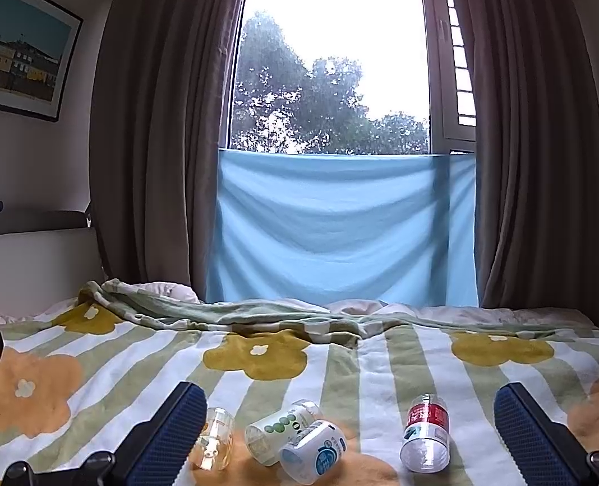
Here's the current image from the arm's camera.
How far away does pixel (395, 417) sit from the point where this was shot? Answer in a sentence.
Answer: Along the camera's viewing axis, pixel (395, 417) is 47.6 cm out.
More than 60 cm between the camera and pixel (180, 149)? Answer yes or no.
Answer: yes
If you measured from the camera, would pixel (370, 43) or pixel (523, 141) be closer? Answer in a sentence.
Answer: Comparing pixel (370, 43) with pixel (523, 141), the nearer to the camera is pixel (523, 141).
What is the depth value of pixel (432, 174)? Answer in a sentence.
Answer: The range from the camera to pixel (432, 174) is 125.5 cm.
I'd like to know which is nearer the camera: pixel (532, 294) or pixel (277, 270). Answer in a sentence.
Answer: Of the two, pixel (532, 294) and pixel (277, 270), the one nearest the camera is pixel (532, 294).
